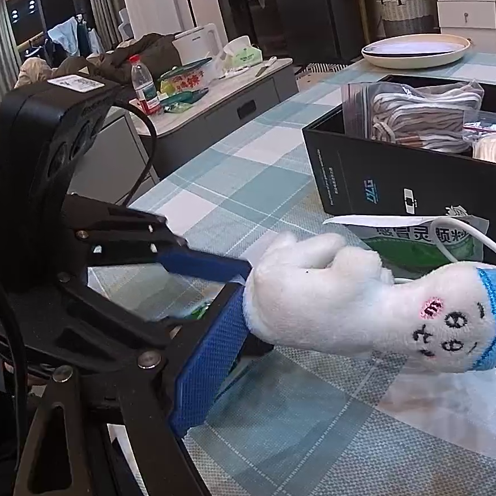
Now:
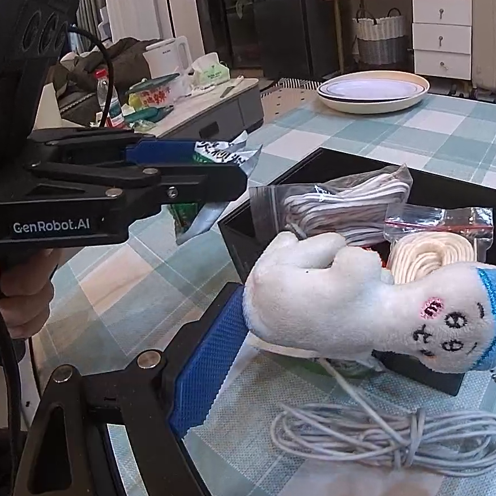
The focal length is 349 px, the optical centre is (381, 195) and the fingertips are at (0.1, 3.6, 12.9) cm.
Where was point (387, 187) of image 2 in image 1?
[462, 95]
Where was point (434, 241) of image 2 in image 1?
out of view
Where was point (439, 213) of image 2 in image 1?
out of view
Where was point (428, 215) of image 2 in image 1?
out of view
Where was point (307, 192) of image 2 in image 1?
[394, 92]
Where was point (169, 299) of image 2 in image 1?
[235, 229]
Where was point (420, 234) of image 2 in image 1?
out of view
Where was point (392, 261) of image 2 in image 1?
[478, 154]
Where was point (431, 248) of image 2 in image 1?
out of view
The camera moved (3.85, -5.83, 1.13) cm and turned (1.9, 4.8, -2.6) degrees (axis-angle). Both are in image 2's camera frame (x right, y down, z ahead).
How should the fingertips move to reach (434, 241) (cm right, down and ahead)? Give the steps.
Same point in image 1: out of view, so can't triangulate
Depth: about 22.3 cm
Right of the camera = (x - centre x) * depth / focal length = (434 - 381) * 22.3 / 349 = 3.4 cm
Down from the camera = (y - centre y) * depth / focal length = (241 - 195) * 22.3 / 349 = 2.9 cm
Offset = (right, down, depth) - fingertips = (3.4, 2.9, 22.3) - (0.1, 3.6, 12.9) = (3.3, -0.7, 9.4) cm
If I closed now, would that point be between the fingertips? no
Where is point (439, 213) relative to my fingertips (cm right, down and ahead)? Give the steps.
Same point in image 1: out of view, so can't triangulate
Depth: about 24.3 cm
Right of the camera = (x - centre x) * depth / focal length = (439 - 381) * 24.3 / 349 = 4.0 cm
Down from the camera = (y - centre y) * depth / focal length = (213 - 195) * 24.3 / 349 = 1.3 cm
Offset = (right, down, depth) - fingertips = (4.0, 1.3, 24.3) - (0.1, 3.6, 12.9) = (3.9, -2.3, 11.4) cm
If I closed now, would that point be between the fingertips? no
